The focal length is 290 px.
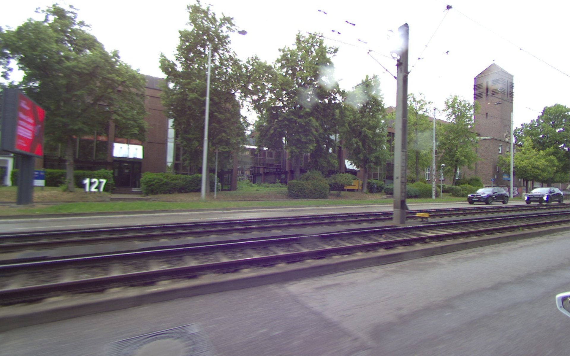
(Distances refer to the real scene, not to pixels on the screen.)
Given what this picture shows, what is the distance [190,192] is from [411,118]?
94.2 feet

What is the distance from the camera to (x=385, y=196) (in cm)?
2819

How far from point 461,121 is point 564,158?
24.6 metres

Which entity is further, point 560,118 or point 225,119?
point 560,118

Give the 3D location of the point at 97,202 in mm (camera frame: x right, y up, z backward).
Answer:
(-10492, -1209, -16144)

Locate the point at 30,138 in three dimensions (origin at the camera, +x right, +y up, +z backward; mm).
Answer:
(-13378, 2081, -15218)

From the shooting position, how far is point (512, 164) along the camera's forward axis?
4516 cm

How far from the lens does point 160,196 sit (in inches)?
853

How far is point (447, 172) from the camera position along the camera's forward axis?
158ft

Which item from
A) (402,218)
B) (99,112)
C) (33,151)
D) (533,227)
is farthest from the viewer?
(99,112)

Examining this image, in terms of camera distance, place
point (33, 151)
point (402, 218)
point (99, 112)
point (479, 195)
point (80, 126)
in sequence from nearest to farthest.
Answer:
1. point (402, 218)
2. point (33, 151)
3. point (80, 126)
4. point (99, 112)
5. point (479, 195)

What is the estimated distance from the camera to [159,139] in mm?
29384

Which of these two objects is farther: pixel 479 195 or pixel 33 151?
pixel 479 195

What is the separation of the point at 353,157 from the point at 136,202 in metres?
21.8

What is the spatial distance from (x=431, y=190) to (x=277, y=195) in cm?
1809

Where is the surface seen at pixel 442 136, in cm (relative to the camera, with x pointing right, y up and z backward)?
(2272, 616, -4287)

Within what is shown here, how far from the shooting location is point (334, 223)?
33.8 feet

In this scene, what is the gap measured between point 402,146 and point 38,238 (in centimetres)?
1157

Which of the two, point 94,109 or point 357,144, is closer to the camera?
point 94,109

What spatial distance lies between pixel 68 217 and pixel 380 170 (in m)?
36.7

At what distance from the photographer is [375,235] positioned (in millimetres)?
8538

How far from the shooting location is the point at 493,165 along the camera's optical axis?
4991 centimetres

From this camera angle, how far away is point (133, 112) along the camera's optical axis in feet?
66.6
